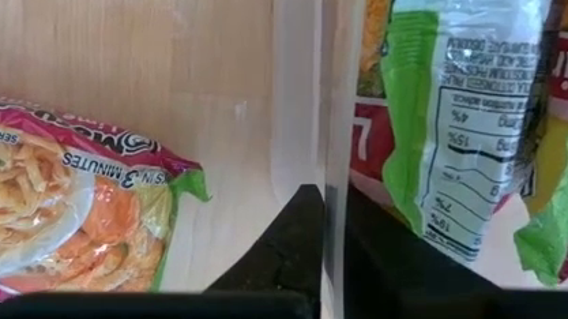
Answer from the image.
### How should the jaws travel relative to themselves to get to the green-edged Lime Chili Shrimp packet at (466, 47)?
A: 29 millimetres right, 39 millimetres down, 6 millimetres back
B: 29 millimetres left, 39 millimetres down, 6 millimetres back
C: 29 millimetres left, 39 millimetres up, 6 millimetres back
D: 29 millimetres right, 39 millimetres up, 6 millimetres back
D

